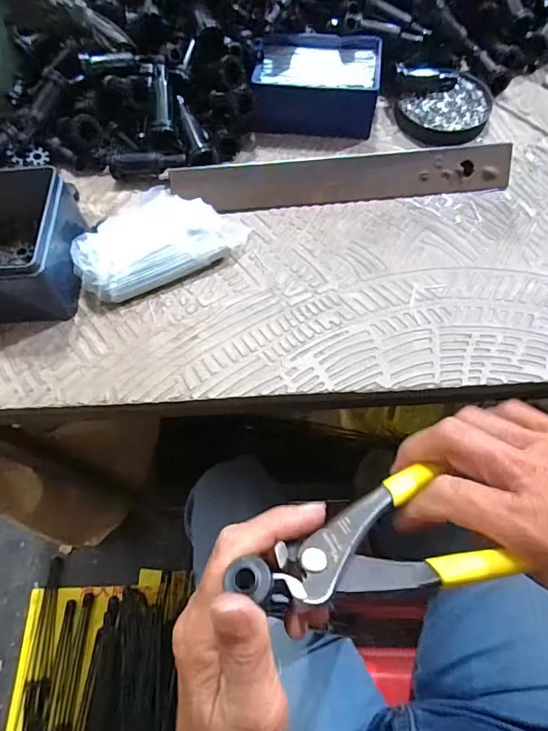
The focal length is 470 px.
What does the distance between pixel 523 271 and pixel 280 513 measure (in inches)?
11.22

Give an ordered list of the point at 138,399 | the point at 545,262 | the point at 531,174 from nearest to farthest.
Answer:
the point at 138,399 < the point at 545,262 < the point at 531,174

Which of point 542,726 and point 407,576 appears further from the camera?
point 542,726

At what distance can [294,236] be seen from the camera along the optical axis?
38.6cm

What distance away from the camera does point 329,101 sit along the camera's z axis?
1.379 ft

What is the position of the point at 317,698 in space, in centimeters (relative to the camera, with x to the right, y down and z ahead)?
(3.8, 29.1, 40.9)

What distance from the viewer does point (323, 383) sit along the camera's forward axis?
0.329 m

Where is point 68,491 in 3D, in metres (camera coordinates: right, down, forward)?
(-0.274, 0.168, 0.624)

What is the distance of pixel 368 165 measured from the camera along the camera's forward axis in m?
0.399

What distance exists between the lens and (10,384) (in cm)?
33.7

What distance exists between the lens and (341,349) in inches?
13.41

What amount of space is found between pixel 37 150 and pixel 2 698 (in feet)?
3.417

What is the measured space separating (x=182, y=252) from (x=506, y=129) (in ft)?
1.063

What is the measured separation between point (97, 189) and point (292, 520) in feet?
1.154

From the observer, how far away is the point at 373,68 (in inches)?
16.63

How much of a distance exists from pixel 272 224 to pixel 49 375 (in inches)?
8.28

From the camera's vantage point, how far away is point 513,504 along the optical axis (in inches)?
7.42

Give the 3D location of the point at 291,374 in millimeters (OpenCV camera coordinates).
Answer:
(12, 6, 333)

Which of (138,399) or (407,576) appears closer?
(407,576)

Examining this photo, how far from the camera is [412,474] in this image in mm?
224

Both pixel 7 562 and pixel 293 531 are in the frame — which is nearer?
pixel 293 531

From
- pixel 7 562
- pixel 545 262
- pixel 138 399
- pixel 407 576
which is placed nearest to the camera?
pixel 407 576
